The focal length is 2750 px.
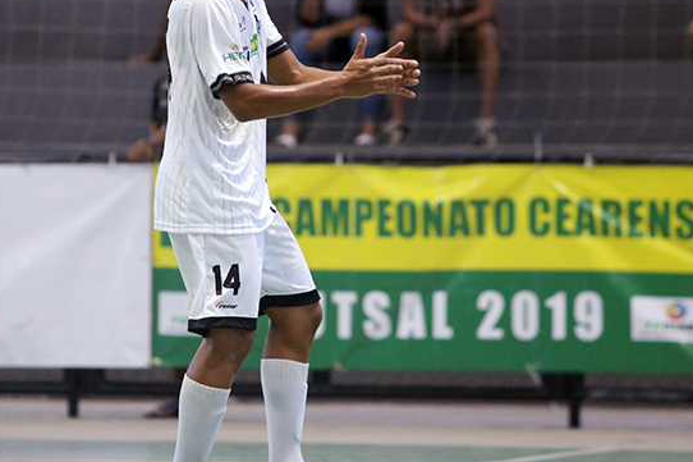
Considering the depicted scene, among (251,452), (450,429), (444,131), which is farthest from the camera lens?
(444,131)

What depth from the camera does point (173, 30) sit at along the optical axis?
9556 millimetres

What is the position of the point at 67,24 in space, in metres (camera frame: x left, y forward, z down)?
(2.56, 25.18, -1.89)

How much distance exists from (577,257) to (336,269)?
1427 millimetres

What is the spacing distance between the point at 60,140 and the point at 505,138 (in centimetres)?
389

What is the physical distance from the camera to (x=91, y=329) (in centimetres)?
1649

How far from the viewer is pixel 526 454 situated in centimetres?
1379

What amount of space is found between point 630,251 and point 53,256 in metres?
3.45

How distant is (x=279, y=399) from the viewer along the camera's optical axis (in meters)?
9.86

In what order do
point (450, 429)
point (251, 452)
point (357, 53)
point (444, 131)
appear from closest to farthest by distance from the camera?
point (357, 53) < point (251, 452) < point (450, 429) < point (444, 131)

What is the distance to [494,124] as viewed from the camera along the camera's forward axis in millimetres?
22354

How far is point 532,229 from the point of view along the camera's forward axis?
640 inches

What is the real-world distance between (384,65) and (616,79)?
14705 mm

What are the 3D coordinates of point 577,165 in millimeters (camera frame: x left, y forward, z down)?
(-1360, 16235, -384)

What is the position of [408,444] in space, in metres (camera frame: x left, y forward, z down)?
(-0.33, 14.65, 1.13)

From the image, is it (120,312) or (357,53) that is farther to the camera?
(120,312)

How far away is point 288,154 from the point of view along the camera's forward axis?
658 inches

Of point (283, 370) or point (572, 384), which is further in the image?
point (572, 384)

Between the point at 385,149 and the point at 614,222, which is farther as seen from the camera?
the point at 385,149

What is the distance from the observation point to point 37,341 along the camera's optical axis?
16516 millimetres

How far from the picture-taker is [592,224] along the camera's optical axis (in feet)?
53.1

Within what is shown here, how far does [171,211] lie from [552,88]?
14.2 metres

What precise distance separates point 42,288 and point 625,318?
349cm
